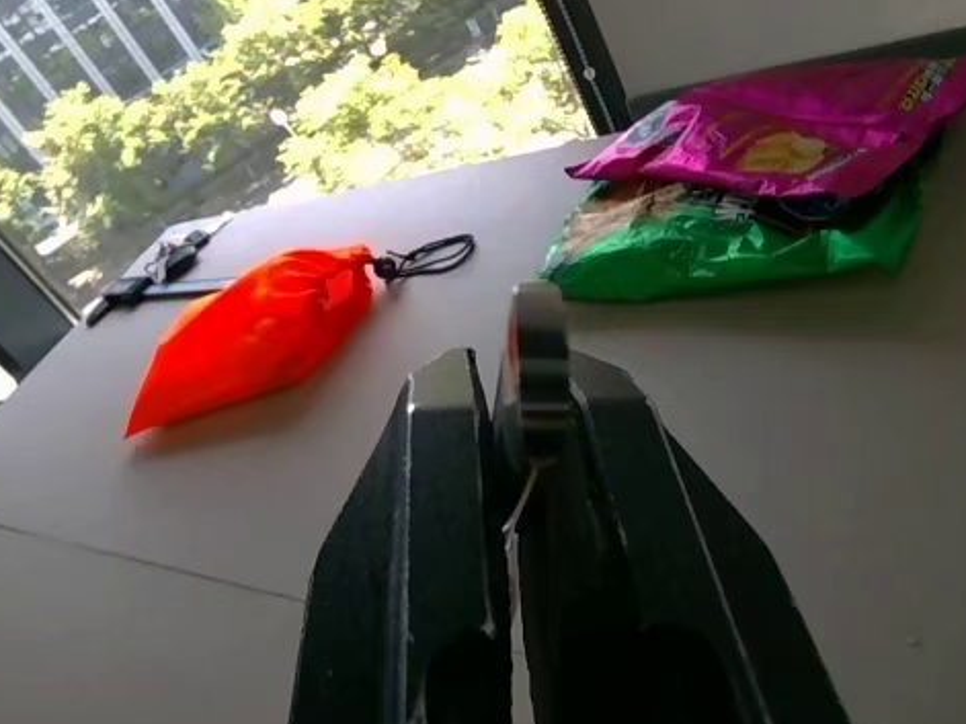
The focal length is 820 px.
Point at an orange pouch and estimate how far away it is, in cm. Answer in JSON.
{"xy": [251, 341], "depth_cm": 53.6}
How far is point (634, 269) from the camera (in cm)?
42.8
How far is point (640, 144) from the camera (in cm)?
48.2
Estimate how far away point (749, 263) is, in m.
0.386
